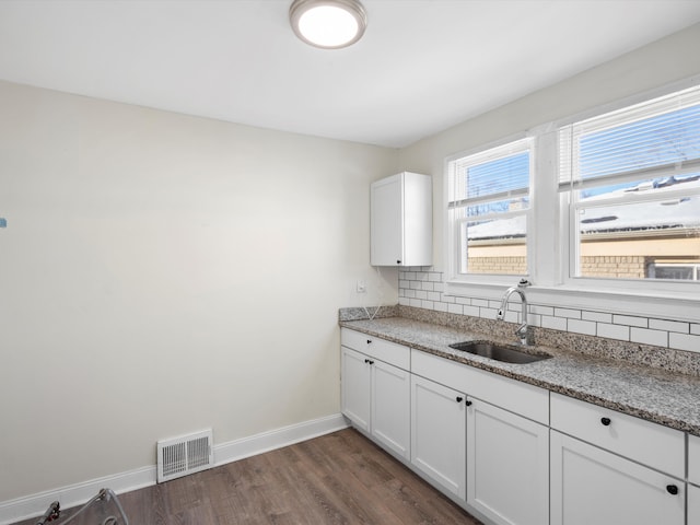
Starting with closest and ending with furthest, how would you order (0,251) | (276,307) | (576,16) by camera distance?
(576,16) → (0,251) → (276,307)

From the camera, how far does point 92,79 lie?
2.13 meters

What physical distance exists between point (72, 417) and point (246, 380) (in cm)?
107

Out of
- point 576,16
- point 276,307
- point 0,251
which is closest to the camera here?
point 576,16

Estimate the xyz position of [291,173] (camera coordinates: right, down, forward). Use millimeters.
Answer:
(-474, -722, 3045)

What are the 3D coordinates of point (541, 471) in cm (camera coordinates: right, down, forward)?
(86, 94, 169)

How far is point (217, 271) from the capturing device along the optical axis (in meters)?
2.73

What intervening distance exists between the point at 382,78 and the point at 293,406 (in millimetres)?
2478

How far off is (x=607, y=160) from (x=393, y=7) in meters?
1.43

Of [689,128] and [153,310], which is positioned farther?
[153,310]

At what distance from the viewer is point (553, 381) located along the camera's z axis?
1638 mm

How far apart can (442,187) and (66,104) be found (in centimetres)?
263

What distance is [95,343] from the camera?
2.37 m

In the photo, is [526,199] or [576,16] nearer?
[576,16]

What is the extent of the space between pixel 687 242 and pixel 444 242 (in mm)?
1519

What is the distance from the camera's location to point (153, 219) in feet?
8.27

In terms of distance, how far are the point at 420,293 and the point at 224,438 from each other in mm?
1926

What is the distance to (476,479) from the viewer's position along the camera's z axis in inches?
79.5

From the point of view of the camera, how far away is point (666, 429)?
4.24 ft

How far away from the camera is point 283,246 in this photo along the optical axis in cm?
301

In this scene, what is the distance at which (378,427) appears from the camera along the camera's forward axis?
2.79 m

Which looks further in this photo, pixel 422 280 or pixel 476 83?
pixel 422 280

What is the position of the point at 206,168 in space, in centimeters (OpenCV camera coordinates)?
(-103, -67, 270)
